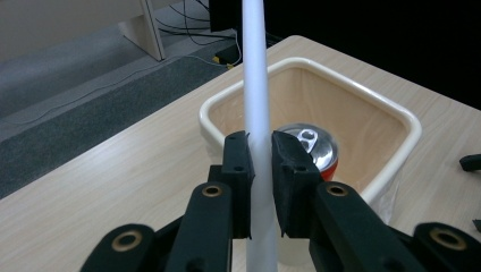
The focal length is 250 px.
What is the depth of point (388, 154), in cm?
25.2
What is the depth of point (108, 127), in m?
1.30
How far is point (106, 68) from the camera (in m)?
1.64
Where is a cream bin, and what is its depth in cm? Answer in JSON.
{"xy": [398, 113], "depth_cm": 23.0}
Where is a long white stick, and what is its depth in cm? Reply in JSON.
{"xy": [258, 85], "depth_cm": 11.8}
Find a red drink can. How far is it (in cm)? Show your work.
Position in the image: (314, 146)
Opposite edges: (296, 123), (336, 166)
Size in pixels = √((336 - 296)² + (166 - 123)²) = 59 px
Actual size ≈ 4.8 cm
Distance = focal length · actual size / size in pixels = 250 · 4.8 / 59 = 20.3 cm
